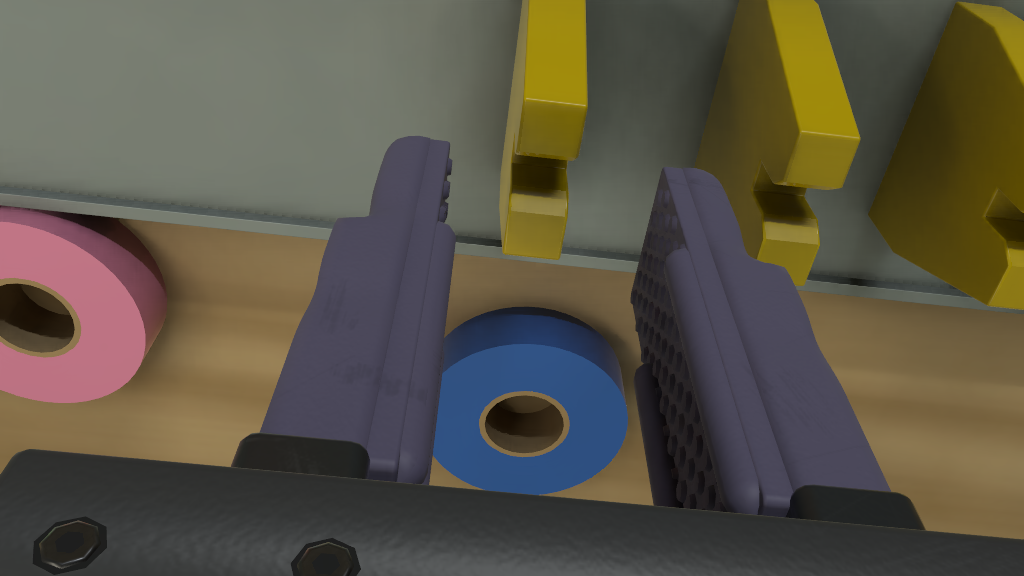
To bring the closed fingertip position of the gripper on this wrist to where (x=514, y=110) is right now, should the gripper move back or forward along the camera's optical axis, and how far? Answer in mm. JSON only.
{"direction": "forward", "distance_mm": 33}

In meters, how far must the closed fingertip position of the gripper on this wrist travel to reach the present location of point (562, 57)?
0.034

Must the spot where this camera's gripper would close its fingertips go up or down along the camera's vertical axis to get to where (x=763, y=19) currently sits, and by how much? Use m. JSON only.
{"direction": "up", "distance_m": 0.047}

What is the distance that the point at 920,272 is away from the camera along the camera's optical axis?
24.9 centimetres

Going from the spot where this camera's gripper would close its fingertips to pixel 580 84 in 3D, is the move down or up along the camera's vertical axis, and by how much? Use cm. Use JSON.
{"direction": "up", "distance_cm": 2.6}

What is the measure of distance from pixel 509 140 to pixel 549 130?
39 millimetres

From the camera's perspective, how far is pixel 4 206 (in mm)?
236

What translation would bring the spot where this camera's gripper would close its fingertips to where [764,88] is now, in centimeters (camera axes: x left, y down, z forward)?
(-4.8, -3.0, 2.7)

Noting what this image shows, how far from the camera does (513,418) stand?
0.290 metres

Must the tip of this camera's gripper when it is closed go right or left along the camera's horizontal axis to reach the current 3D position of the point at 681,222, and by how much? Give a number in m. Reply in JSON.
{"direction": "right", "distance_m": 0.020}

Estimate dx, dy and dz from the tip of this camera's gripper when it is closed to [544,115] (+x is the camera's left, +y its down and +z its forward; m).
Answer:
(0.000, -0.020, 0.003)

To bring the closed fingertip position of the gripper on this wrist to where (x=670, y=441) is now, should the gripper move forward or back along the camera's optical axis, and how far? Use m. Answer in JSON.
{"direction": "back", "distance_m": 0.034}

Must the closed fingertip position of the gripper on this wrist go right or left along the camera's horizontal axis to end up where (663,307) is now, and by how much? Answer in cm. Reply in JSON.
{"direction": "right", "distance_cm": 1.8}

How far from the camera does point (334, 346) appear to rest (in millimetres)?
95

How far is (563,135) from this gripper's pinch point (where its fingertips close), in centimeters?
1.8

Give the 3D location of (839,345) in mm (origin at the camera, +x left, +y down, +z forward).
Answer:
(-107, 19, 275)

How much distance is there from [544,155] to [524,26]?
35mm

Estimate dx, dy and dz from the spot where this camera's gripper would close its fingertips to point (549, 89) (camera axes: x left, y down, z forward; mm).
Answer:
(-1, -25, 4)

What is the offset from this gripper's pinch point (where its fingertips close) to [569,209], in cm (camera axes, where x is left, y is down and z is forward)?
(-1.0, -1.0, 8.5)

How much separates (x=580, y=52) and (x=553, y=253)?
0.040 m
